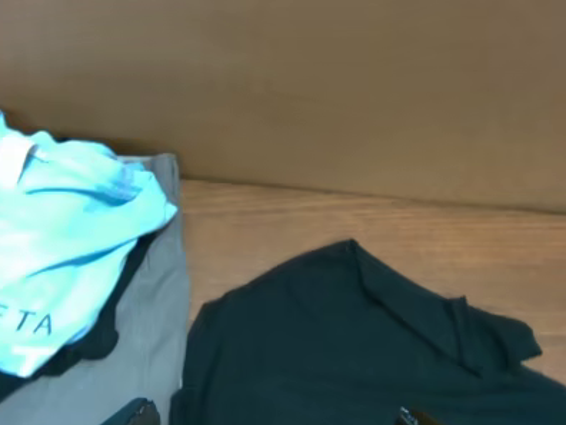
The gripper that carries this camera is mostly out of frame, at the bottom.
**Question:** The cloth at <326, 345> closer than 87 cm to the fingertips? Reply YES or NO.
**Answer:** YES.

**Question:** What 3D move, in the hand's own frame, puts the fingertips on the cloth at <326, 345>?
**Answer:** Right by 4.6 cm; down by 20.1 cm; forward by 29.7 cm.

